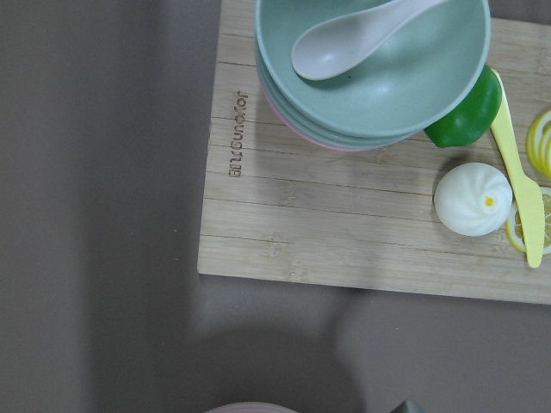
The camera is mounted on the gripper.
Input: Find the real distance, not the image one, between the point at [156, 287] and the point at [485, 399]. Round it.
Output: 32 cm
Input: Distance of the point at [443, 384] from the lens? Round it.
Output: 36 cm
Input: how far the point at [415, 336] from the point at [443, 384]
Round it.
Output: 5 cm
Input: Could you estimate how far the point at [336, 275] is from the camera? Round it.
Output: 34 cm
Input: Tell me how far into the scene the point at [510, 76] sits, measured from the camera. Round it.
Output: 34 cm
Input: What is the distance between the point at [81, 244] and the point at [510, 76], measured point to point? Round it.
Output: 39 cm
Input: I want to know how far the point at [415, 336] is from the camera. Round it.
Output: 36 cm
